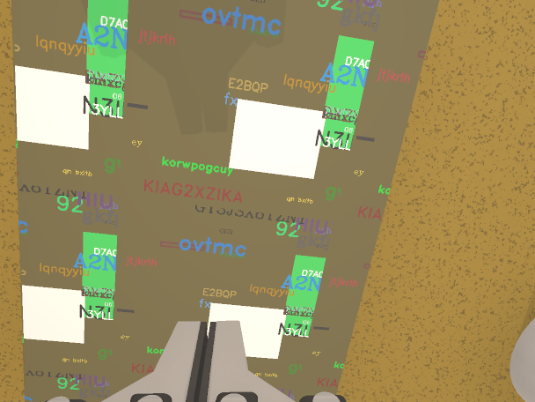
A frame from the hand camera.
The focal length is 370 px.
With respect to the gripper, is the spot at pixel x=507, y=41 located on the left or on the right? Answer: right
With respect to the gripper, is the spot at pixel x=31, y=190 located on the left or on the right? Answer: left
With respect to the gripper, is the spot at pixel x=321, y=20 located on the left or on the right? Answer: right
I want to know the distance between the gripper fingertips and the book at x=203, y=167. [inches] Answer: ~2.3 inches
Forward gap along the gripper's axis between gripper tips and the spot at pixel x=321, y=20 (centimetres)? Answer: ~5.2 centimetres
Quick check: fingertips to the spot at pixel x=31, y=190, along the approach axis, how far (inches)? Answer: ~1.8 inches
